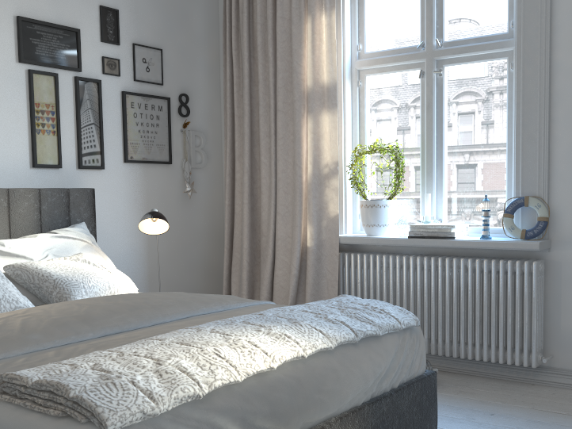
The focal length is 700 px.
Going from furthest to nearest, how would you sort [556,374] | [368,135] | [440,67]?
[368,135]
[440,67]
[556,374]

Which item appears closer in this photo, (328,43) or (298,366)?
(298,366)

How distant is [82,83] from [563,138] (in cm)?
259

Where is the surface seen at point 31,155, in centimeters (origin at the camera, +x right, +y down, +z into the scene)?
(-132, -31, 377)

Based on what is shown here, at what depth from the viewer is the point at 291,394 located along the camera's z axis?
6.19ft

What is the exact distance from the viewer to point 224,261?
14.7 feet

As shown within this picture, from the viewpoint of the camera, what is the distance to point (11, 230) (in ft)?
11.5

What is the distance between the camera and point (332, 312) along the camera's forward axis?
2376mm

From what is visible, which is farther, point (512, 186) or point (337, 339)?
point (512, 186)

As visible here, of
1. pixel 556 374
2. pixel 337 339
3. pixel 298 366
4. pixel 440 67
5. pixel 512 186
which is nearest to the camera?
pixel 298 366

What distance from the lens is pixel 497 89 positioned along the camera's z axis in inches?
150

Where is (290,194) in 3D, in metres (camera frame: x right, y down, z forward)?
(0.03, -0.12, 4.25)

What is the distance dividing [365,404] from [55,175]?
236cm

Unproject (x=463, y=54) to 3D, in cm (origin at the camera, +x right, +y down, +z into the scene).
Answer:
(98, -88, 388)

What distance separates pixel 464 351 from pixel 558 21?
1759 mm

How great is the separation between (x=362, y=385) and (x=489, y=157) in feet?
6.89

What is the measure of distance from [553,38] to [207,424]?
2.76 meters

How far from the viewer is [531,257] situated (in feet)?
11.8

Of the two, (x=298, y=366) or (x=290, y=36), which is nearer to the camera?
(x=298, y=366)

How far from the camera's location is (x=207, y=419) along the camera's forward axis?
1.67 meters

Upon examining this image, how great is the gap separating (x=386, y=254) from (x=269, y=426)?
227cm

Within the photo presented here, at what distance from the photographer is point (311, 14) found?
409cm

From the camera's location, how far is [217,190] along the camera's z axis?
4.87 meters
